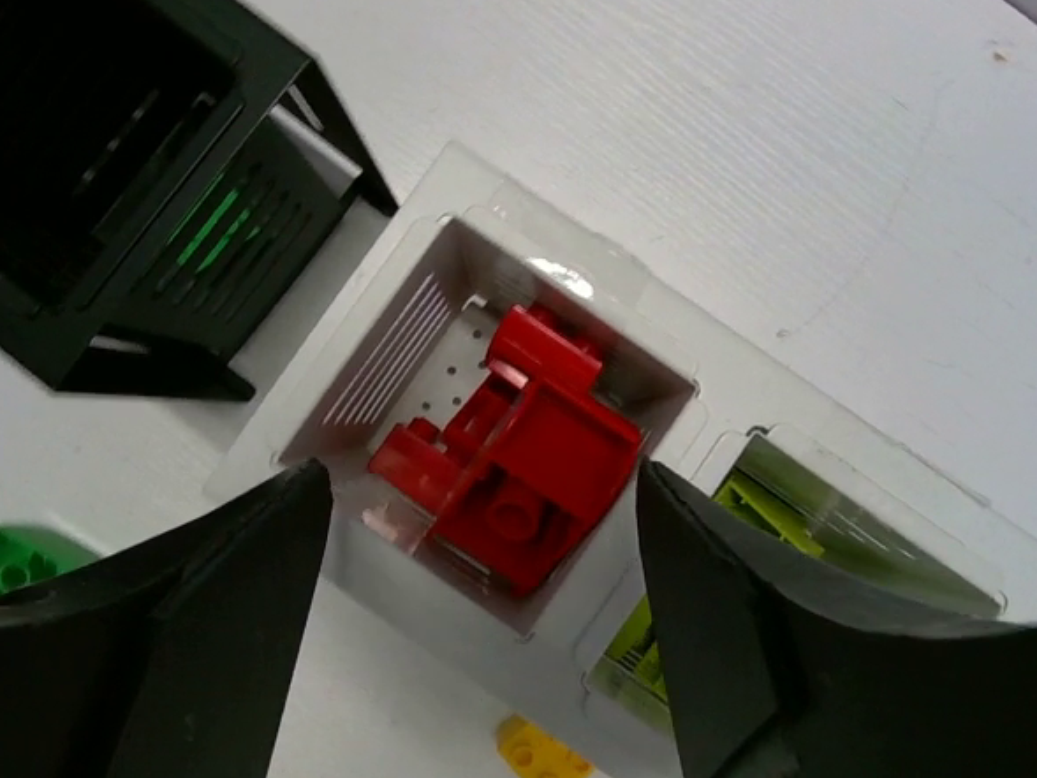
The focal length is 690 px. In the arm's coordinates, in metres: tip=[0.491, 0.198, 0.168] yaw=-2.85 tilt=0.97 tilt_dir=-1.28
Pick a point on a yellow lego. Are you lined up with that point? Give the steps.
Yellow lego: pixel (543, 763)
Going straight down, the gripper lands at: (485, 473)
Gap right in the image ≈ 0.021 m
Gap up in the image ≈ -0.118 m
Image right, in the arm's axes = (cos(yaw), sin(yaw)) = (cos(-2.85), sin(-2.85)) = (-0.958, -0.287)
Image up, in the arm's axes = (-sin(yaw), cos(yaw)) = (0.287, -0.958)
Move = gap right · image right + gap up · image up = 0.021 · (-0.958, -0.287) + (-0.118) · (0.287, -0.958) = (-0.054, 0.107) m
Goal = tip + move = (0.491, 0.198) + (-0.054, 0.107) = (0.437, 0.305) m
Length of the move = √((-0.054)² + 0.107²) = 0.120 m
Lined up (within 0.02 m)? 0.120 ≥ 0.02, so no
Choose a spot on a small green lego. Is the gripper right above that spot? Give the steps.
Small green lego: pixel (23, 555)
Going straight down, the gripper lands at: (485, 473)
Gap right in the image ≈ -0.189 m
Gap up in the image ≈ -0.038 m
Image right, in the arm's axes = (cos(yaw), sin(yaw)) = (cos(-2.85), sin(-2.85)) = (-0.958, -0.287)
Image up, in the arm's axes = (-sin(yaw), cos(yaw)) = (0.287, -0.958)
Move = gap right · image right + gap up · image up = -0.189 · (-0.958, -0.287) + (-0.038) · (0.287, -0.958) = (0.170, 0.091) m
Goal = tip + move = (0.491, 0.198) + (0.170, 0.091) = (0.661, 0.289) m
Length of the move = √(0.170² + 0.091²) = 0.193 m
Lined up (within 0.02 m)? 0.193 ≥ 0.02, so no
